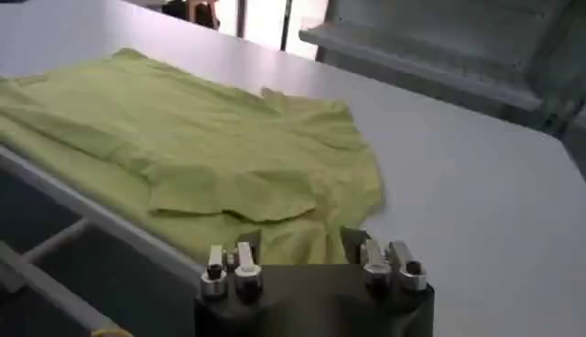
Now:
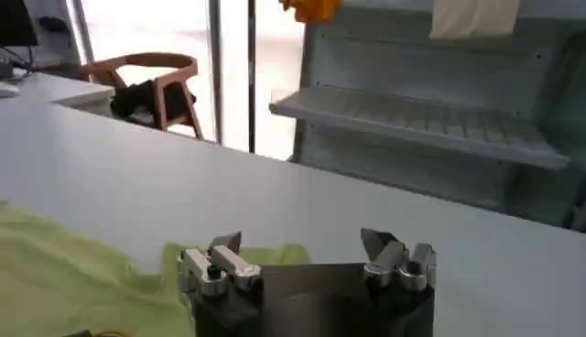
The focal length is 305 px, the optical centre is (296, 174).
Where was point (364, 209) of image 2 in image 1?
[381, 95]
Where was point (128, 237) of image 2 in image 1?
[232, 86]
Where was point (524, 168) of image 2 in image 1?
[508, 114]
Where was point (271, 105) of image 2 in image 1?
[300, 32]
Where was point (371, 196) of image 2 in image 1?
[386, 90]
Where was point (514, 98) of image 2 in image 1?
[512, 50]
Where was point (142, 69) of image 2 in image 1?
out of view
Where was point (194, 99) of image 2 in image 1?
[218, 24]
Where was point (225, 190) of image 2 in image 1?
[285, 73]
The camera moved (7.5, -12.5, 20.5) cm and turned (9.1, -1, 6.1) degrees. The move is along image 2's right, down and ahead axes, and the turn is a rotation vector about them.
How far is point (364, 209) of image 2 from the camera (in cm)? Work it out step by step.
In image 1: (381, 95)
Lens distortion: small
Without the rotation = (381, 95) rotated by (-9.1, 1, -6.1) degrees = (378, 136)
Disparity in y = 136 − 209 = -73 px
Pixels from centre = 136 − 174 = -38 px
Depth = (focal length × move down − pixels from centre × move ahead) / disparity = (305 × (-12.5) − (-38) × 20.5) / (-73) = (-3812.5 − (-779)) / (-73) = -3033.5 / (-73) = 41.6 cm
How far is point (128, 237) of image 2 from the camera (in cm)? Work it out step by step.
In image 1: (232, 86)
Lens distortion: small
Without the rotation = (232, 86) rotated by (-9.1, 1, -6.1) degrees = (233, 143)
Disparity in x = 233 − 128 = 105 px
Pixels from centre = 233 − 296 = -63 px
Depth = (focal length × move right − pixels from centre × move ahead) / disparity = (305 × 7.5 − (-63) × 20.5) / 105 = (2287.5 − (-1291.5)) / 105 = 3579 / 105 = 34.1 cm
